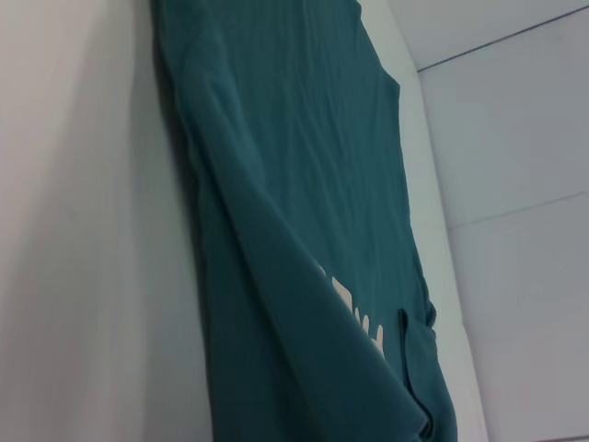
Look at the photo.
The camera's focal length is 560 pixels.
Q1. How far does the camera sit from point x=444, y=26 (cm)?
A1. ~108.7 cm

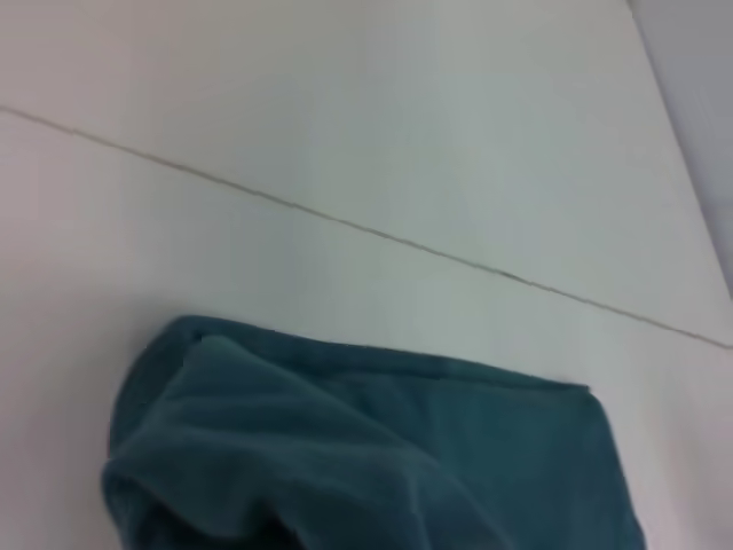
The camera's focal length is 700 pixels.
Q2. How far does the camera sit from point x=577, y=185 (cm)?
A2. ~68.9 cm

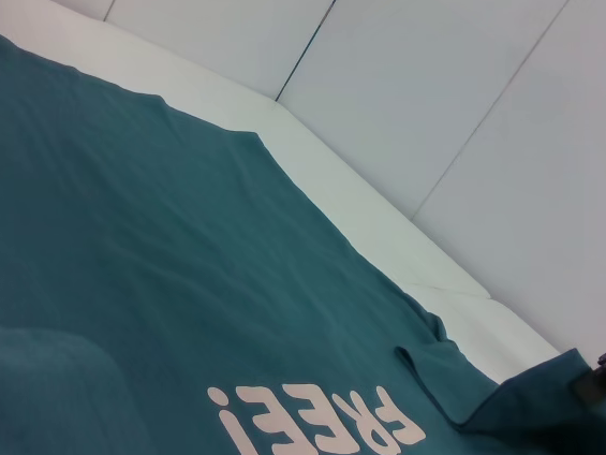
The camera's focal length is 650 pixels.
Q3. How far does the camera sit from point x=117, y=112 (cm)?
A3. ~63.5 cm

